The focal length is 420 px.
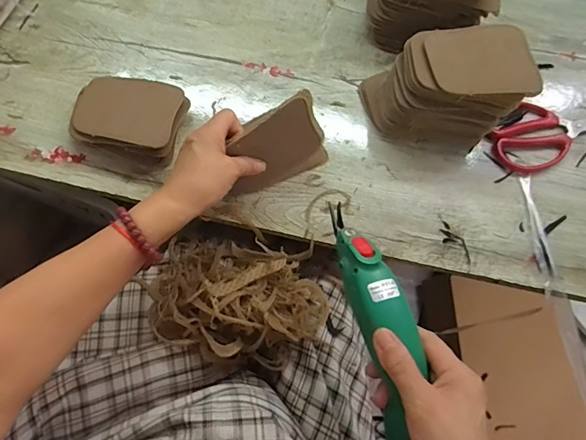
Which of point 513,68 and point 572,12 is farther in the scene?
point 572,12

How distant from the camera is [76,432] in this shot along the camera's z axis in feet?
1.286

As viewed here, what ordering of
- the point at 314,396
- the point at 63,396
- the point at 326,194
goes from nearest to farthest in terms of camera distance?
the point at 63,396, the point at 314,396, the point at 326,194

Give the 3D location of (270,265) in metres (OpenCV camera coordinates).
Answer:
(-0.025, 0.045, 0.439)

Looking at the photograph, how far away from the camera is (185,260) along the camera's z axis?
47.6 centimetres

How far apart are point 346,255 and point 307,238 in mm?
96

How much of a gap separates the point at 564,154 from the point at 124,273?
1.747 ft

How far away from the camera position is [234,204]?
1.546 feet

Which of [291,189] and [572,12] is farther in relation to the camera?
[572,12]

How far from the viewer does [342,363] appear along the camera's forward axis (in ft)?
1.570

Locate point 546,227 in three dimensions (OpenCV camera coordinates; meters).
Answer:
(0.291, 0.005, 0.513)

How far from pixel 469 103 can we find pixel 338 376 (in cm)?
32.5

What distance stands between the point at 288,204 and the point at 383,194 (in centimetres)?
11.4

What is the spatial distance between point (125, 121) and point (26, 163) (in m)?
0.133

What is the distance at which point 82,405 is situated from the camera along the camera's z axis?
1.286 ft

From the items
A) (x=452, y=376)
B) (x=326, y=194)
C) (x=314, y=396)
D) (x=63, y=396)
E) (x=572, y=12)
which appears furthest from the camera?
(x=572, y=12)

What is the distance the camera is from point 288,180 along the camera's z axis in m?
0.491

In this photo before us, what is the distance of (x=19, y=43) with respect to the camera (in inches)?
20.22

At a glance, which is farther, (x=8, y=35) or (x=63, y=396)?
(x=8, y=35)

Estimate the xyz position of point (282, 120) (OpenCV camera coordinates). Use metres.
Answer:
(-0.012, -0.103, 0.416)

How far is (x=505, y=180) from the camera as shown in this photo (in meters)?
0.528

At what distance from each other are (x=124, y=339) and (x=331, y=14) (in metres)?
0.506

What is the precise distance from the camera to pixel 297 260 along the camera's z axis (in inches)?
18.72
